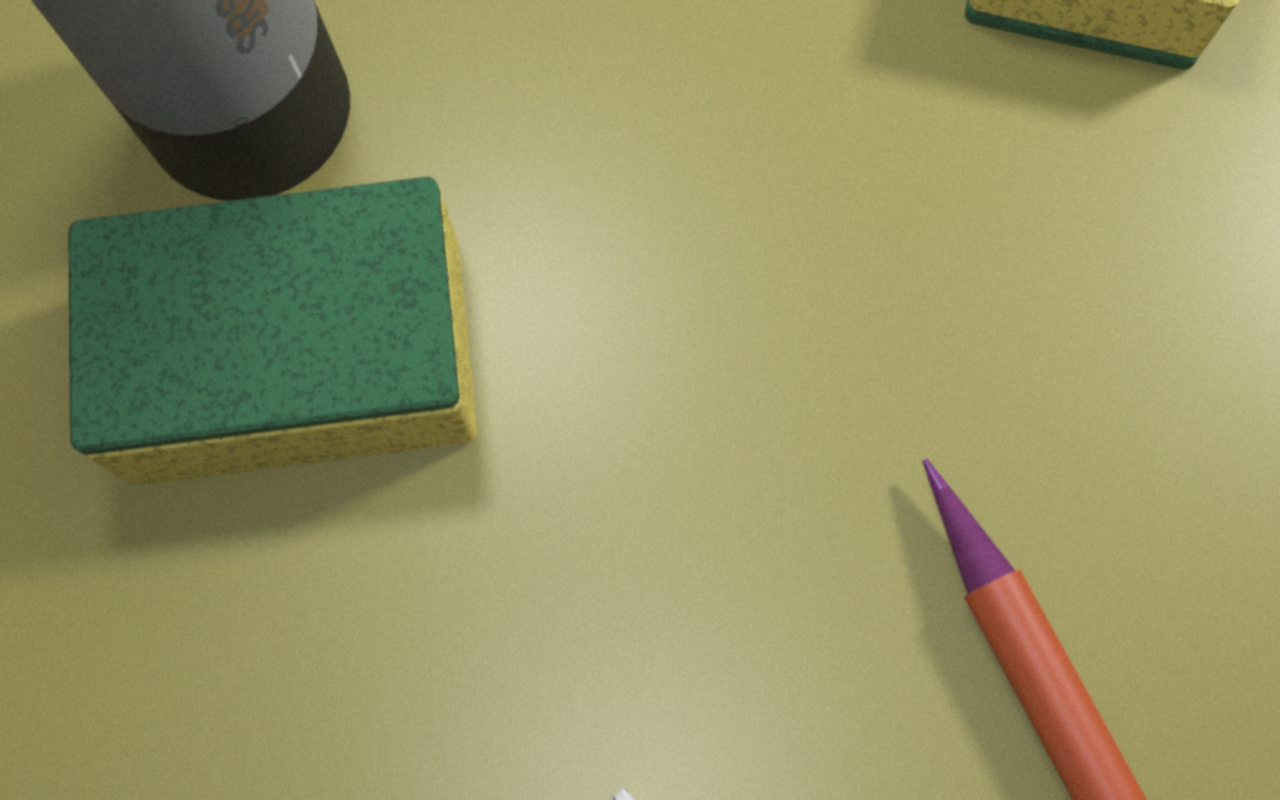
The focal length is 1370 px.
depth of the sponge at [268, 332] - 334 mm
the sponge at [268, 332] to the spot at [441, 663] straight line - 94 mm
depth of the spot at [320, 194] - 344 mm
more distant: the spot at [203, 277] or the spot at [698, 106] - the spot at [698, 106]
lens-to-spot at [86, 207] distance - 388 mm
